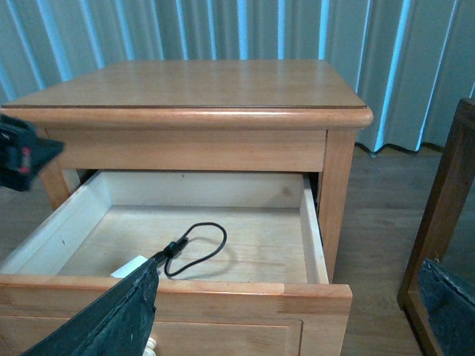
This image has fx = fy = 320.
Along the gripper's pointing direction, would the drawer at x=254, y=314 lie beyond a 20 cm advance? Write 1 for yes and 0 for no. 0
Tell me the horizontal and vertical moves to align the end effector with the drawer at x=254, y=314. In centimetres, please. left: 1.0 / down: 15.6
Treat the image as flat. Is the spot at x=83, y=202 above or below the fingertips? above
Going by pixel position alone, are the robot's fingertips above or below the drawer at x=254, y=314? above
